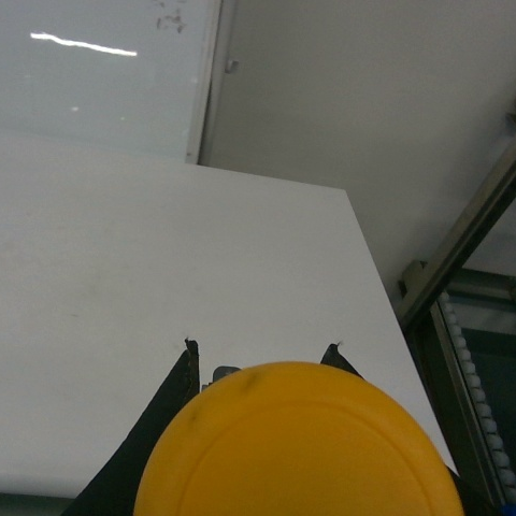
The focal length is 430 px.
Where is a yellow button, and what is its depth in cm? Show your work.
Position in the image: (299, 444)
Edges: (159, 439), (429, 439)
Span in the image = 429 - 159 = 270 px
Actual span ≈ 4.2 cm
Depth = focal length * actual span / span in the image = 430 * 4.2 / 270 = 6.7 cm
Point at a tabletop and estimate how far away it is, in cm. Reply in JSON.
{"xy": [84, 280], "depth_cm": 45.6}
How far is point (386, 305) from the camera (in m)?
0.523
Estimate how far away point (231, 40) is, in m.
0.619
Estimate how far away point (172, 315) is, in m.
0.443
